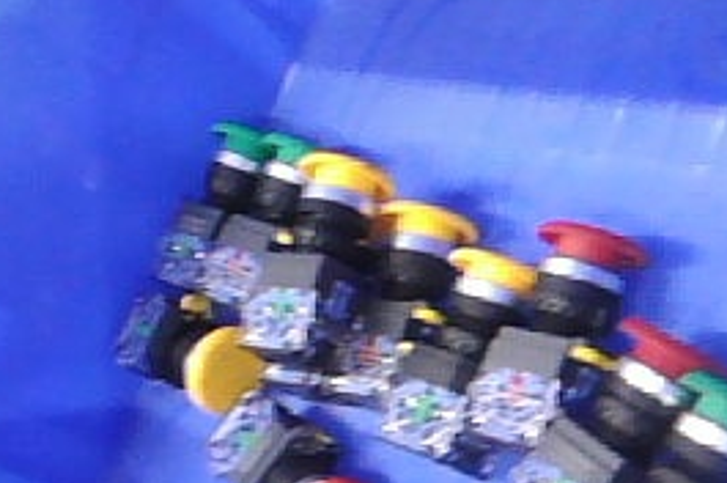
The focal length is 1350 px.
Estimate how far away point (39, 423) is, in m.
0.601
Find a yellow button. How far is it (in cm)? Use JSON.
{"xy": [220, 371], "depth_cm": 55.1}
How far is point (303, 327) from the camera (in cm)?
48.3
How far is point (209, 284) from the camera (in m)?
0.572
